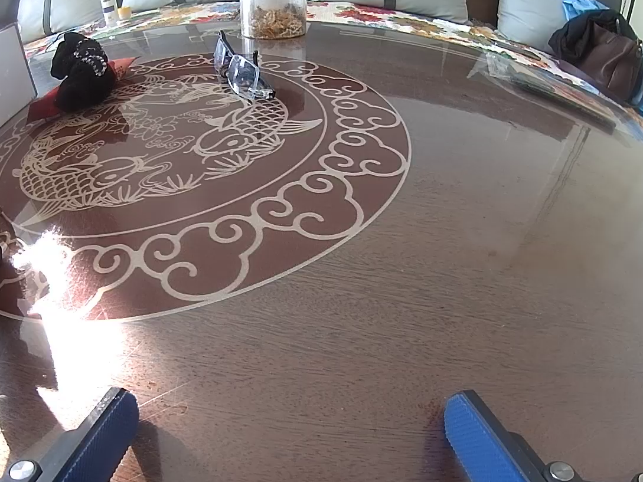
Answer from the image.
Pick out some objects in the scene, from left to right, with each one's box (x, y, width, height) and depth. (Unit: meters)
1. red packet: [25, 57, 111, 67]; 0.231 m
2. black scrunchie: [51, 32, 65, 80]; 0.226 m
3. eyeglasses: [214, 31, 61, 69]; 0.237 m

